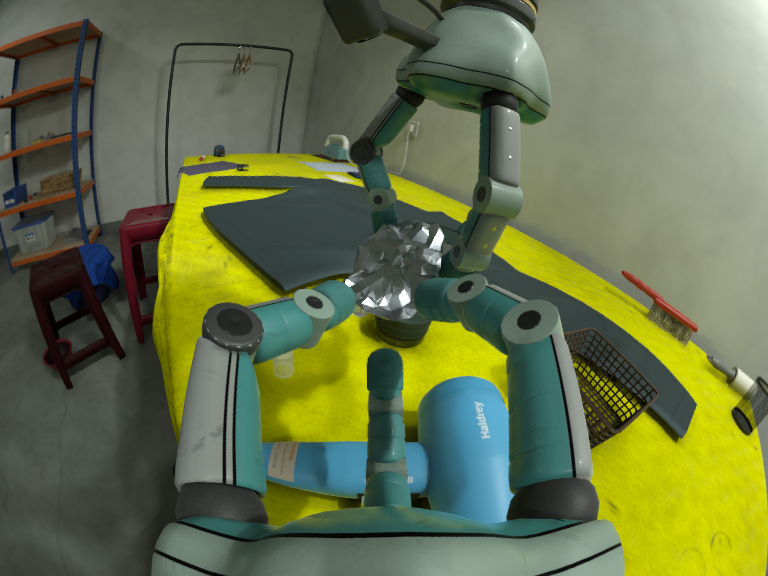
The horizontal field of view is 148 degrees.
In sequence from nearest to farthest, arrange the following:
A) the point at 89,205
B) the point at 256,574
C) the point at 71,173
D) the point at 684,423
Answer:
1. the point at 256,574
2. the point at 684,423
3. the point at 71,173
4. the point at 89,205

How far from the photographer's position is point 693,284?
537mm

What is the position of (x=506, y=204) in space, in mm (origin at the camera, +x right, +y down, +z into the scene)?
(53, -36, 119)

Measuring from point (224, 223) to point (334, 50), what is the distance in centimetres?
227.8

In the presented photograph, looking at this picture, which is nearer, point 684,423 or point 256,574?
point 256,574

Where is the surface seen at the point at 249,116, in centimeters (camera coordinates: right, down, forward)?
(-119.5, -152.4, 215.0)

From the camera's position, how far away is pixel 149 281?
1277 mm

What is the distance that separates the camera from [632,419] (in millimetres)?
196

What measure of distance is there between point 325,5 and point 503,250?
732mm

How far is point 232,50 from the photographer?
170.8cm

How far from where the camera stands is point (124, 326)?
1088mm

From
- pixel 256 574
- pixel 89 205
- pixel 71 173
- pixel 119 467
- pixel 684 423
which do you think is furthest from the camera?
pixel 89 205

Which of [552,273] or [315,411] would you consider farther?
[552,273]

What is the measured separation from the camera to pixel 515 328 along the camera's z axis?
7.6cm

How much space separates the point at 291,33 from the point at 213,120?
105.9 cm

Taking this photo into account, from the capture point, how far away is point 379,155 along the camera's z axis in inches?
7.36

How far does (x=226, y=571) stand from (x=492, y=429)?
0.603 ft

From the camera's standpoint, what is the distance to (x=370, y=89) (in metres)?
1.612

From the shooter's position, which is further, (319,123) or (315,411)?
(319,123)

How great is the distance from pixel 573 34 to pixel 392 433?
1285 mm

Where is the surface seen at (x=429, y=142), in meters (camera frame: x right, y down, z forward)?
(0.223, -0.714, 1.328)

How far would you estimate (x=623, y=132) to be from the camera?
0.631m

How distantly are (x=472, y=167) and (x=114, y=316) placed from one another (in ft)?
6.335
